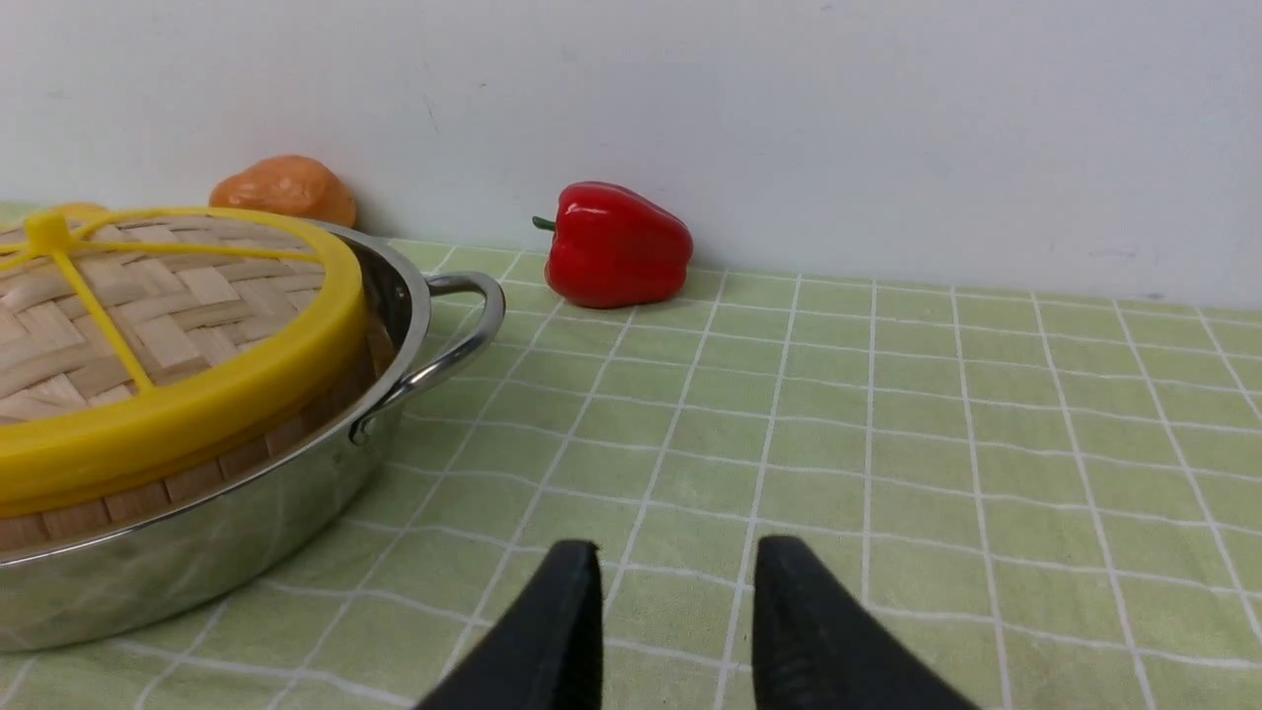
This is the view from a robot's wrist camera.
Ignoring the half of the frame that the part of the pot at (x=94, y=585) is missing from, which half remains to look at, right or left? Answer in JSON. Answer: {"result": "left"}
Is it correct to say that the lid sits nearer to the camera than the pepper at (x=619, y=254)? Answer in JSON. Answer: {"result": "yes"}
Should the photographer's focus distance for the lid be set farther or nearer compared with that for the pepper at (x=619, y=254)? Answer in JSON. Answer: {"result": "nearer"}
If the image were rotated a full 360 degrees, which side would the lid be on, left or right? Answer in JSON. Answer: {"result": "left"}
